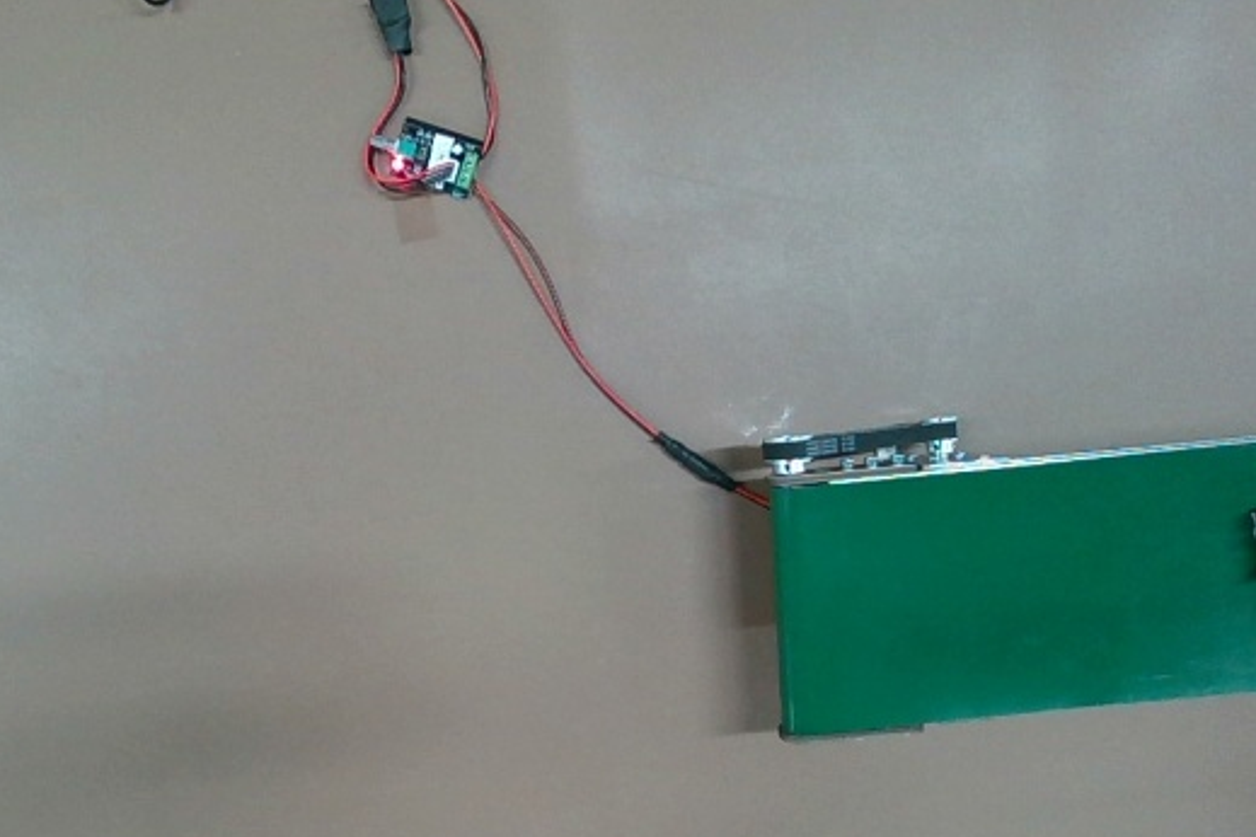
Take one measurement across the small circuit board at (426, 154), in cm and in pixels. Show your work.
Actual size ≈ 4.9 cm
Endpoints: (396, 144), (474, 170)
Apparent size = √((474 - 396)² + (170 - 144)²) = 82 px
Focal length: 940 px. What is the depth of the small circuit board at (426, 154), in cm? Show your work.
Depth = focal length · actual size / apparent size = 940 · 4.9 / 82 = 56.2 cm
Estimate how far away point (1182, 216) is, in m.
0.570
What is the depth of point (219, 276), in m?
0.576
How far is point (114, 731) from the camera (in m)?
0.620
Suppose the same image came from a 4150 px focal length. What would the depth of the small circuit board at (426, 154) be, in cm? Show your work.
Depth = focal length · actual size / apparent size = 4150 · 4.9 / 82 = 248.0 cm
